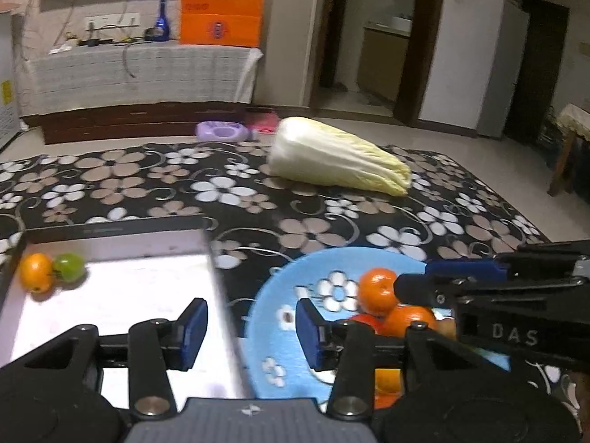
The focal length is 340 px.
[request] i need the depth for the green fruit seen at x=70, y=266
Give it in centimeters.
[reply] 25.5 cm
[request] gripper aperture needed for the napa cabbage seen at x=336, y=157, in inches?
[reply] 3.0 in
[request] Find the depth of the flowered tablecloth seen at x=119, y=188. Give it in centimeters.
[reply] 40.8 cm
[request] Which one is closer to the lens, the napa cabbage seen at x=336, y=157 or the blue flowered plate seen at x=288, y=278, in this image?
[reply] The blue flowered plate
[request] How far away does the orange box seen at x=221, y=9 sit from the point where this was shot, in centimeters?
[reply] 139.4 cm
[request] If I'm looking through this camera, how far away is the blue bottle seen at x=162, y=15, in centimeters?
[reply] 156.0 cm
